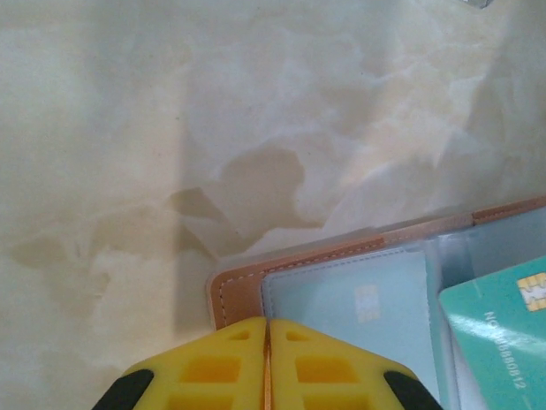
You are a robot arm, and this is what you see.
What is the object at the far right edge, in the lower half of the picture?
It is a plastic card with a chip, like a bank or smart card.
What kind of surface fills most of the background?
It is a glossy, pale beige surface with a marble-like pattern.
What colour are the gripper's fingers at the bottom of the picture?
The gripper's fingers are mainly yellow.
Please tell me the depth of the teal card at (505,321) as seen from the camera. Use centimeters. Just the number.
10.8
How far is the surface at (239,71) from the point at (360,299)? Use centimeters. Just the number.
7.7
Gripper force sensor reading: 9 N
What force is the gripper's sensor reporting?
9 N
